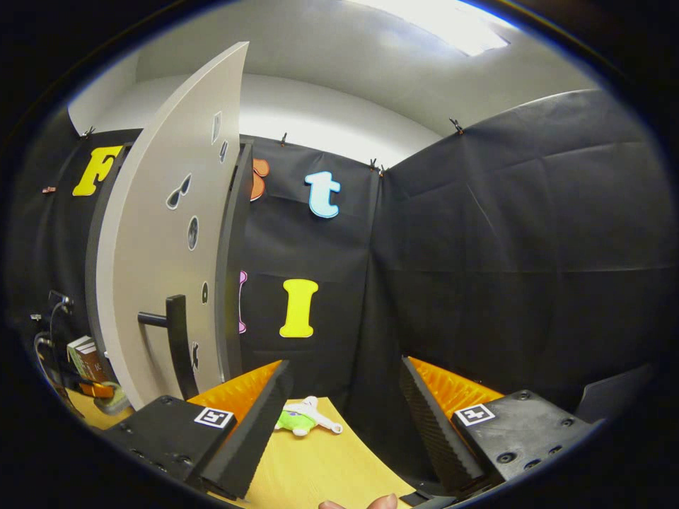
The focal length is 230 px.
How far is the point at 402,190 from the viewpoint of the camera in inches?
41.81

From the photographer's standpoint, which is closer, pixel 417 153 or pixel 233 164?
pixel 233 164

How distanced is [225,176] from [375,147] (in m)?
1.309

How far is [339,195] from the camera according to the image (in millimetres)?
1150

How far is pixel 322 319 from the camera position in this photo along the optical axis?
3.503 ft

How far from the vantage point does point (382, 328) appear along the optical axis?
3.479 ft

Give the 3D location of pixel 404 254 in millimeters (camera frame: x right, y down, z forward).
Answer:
(291, -3, 981)

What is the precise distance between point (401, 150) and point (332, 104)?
66.5 centimetres

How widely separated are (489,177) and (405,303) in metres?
0.663

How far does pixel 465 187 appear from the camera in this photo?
711 mm

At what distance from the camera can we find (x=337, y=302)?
44.04 inches

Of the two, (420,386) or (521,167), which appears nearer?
(420,386)

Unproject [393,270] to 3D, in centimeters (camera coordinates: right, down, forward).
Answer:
(25.2, 8.4, 103.5)

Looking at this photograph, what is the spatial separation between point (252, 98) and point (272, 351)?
1479 millimetres

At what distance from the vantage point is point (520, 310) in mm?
477

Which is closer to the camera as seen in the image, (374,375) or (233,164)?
(233,164)

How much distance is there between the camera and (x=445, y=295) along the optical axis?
2.440ft
